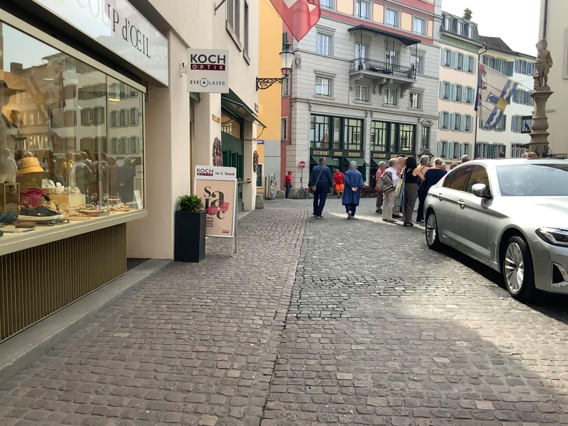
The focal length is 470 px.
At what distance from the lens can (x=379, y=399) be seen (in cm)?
274

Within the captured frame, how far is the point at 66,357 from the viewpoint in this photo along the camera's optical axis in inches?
129

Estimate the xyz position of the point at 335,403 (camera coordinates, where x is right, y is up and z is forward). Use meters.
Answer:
(0.32, -1.10, 2.73)

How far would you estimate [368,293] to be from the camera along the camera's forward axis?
4.96 m

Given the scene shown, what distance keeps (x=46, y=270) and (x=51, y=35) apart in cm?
180

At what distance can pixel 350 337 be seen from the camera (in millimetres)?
3740

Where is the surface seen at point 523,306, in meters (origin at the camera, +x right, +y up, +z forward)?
(2.29, -0.87, 4.42)

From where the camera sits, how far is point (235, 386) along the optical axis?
2.95 metres

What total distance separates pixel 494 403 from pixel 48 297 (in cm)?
327

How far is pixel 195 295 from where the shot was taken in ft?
16.0

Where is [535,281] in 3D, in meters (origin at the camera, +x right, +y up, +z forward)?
(2.36, -0.63, 4.36)

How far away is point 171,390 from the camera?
9.34ft

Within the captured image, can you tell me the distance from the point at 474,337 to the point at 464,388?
3.01 ft

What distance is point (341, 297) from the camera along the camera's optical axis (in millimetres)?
4844

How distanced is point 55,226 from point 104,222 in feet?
2.15

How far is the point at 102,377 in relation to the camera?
2.99m

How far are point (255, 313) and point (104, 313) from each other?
135 cm
